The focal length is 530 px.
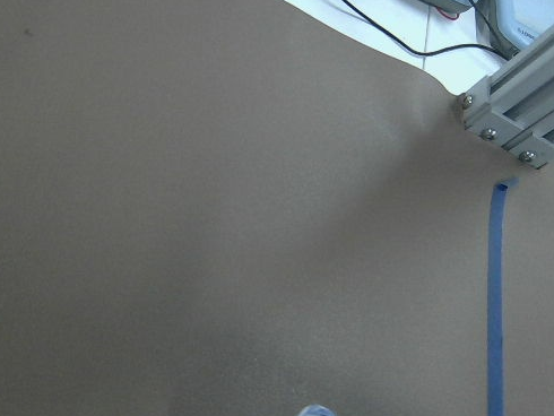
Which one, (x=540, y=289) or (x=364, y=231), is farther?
(x=540, y=289)

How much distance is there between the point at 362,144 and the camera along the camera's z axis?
30.3 centimetres

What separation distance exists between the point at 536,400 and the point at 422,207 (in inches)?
4.47

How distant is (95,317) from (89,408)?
0.033 metres

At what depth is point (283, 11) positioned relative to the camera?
32.6cm

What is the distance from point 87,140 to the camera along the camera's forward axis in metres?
0.230

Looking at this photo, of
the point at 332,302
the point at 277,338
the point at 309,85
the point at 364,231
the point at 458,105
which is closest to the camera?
the point at 277,338

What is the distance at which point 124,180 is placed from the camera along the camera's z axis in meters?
0.229

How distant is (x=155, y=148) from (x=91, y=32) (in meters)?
0.071

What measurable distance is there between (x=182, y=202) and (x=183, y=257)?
1.03 inches

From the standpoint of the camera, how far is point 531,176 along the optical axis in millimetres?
356

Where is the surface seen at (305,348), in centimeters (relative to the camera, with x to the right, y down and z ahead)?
(1.2, 6.1, 23.1)

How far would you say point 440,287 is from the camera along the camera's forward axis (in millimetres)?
280

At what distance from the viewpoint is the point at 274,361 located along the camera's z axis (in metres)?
0.221

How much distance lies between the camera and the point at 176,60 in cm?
27.2

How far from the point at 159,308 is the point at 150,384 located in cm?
3.0

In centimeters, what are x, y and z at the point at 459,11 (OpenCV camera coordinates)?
(20.7, -22.3, 60.2)

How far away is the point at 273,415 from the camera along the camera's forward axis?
0.211 m

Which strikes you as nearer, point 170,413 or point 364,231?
point 170,413

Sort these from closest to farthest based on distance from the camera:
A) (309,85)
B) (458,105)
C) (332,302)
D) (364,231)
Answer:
(332,302), (364,231), (309,85), (458,105)

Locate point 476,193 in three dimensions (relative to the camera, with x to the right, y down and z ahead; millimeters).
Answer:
(121, -9, 325)

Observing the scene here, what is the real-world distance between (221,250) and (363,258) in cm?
7.6

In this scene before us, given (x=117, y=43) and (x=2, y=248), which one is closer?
(x=2, y=248)
